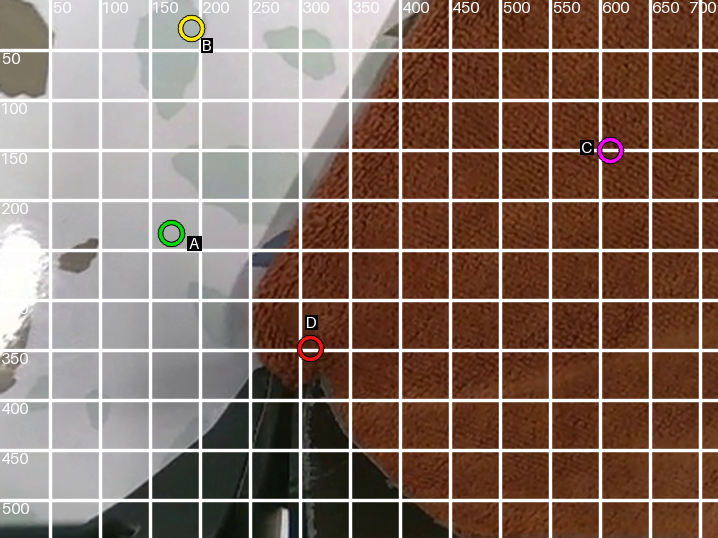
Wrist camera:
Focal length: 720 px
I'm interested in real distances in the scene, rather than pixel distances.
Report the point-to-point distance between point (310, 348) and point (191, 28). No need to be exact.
7 cm
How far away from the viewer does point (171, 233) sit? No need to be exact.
14 cm
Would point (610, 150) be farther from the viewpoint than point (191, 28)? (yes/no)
yes
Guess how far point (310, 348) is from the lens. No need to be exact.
15 cm
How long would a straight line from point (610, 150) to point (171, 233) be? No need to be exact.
9 cm
